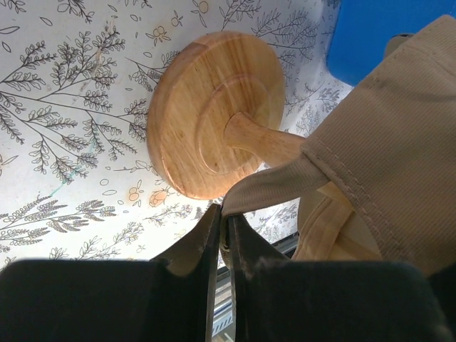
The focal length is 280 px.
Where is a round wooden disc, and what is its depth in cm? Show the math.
Pixel: (226, 74)
Opposite edges: (176, 188), (253, 36)
Apparent size = sqrt((253 - 176)^2 + (188 - 36)^2) = 170 px
Physical size: about 13.9 cm
Distance = focal length * physical size / apparent size = 280 * 13.9 / 170 = 22.9 cm
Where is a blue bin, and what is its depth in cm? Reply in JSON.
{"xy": [368, 23], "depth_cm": 30.2}
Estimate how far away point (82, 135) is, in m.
0.183
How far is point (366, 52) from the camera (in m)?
0.311
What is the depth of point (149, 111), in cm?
20.9
